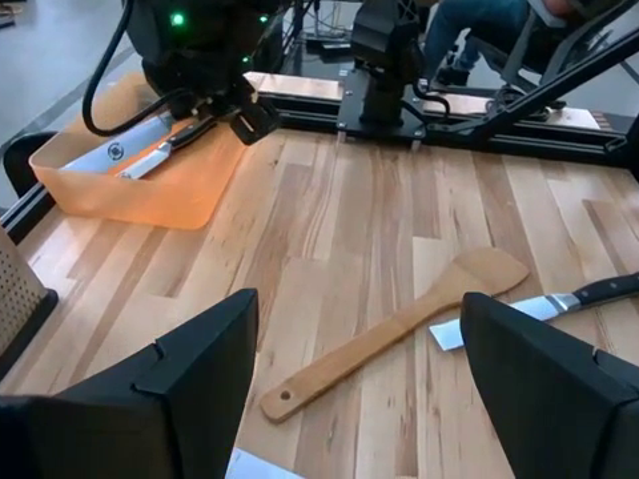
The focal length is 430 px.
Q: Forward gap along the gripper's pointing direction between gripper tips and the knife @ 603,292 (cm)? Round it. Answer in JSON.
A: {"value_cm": 29}
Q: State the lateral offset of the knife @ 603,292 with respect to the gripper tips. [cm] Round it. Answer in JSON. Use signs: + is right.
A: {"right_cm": 27}
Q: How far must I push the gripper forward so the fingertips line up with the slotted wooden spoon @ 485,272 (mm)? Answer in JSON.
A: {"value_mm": 321}
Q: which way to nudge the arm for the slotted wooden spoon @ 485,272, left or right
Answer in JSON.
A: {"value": "right"}
